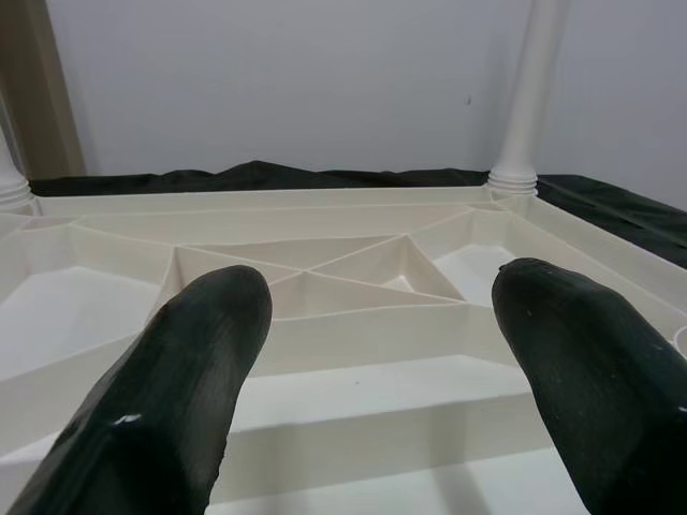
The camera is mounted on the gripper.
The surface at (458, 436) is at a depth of 0.165 m.
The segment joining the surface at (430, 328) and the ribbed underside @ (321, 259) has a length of 0.107 m.
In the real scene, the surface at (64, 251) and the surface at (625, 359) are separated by 0.314 m, point to point.
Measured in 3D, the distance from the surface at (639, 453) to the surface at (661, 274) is 0.247 m.
